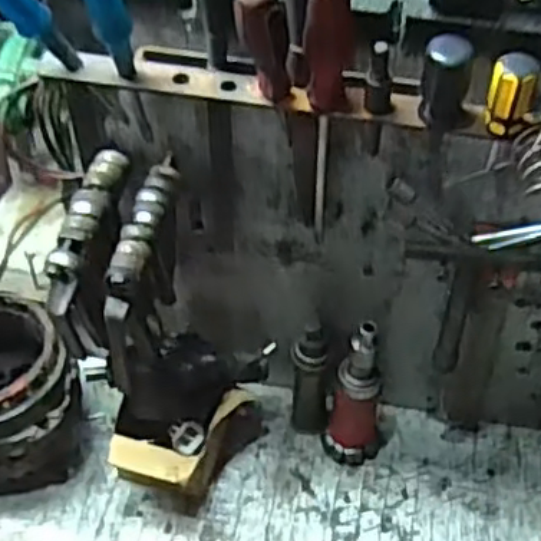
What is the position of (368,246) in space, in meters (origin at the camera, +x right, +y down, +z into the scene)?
(0.072, -0.018, 0.636)

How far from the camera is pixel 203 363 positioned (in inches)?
26.10

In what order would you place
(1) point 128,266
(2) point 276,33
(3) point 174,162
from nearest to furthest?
1. (2) point 276,33
2. (1) point 128,266
3. (3) point 174,162

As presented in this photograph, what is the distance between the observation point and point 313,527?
70.0cm

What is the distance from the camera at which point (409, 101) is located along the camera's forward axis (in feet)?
1.652

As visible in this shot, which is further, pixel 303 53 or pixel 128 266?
pixel 128 266

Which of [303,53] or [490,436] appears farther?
[490,436]

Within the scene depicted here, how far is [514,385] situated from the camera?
2.359ft

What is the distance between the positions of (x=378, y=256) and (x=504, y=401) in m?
0.197

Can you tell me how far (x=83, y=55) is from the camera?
53.6cm

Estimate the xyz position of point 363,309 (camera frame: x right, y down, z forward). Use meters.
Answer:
(0.075, 0.031, 0.687)

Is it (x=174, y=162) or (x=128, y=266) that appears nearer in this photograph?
(x=128, y=266)

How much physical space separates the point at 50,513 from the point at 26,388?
124mm

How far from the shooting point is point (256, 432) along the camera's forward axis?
76.5 centimetres

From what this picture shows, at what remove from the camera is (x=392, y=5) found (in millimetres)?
497

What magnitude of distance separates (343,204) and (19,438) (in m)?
0.302

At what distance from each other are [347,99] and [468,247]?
139 mm

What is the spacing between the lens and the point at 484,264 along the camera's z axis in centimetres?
57.9

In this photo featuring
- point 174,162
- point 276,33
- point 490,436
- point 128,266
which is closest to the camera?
point 276,33

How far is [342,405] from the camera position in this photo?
71.1 cm

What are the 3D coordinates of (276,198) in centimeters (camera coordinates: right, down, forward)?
(0.5, -5.1, 62.1)

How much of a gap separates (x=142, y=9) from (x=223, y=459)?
15.16 inches
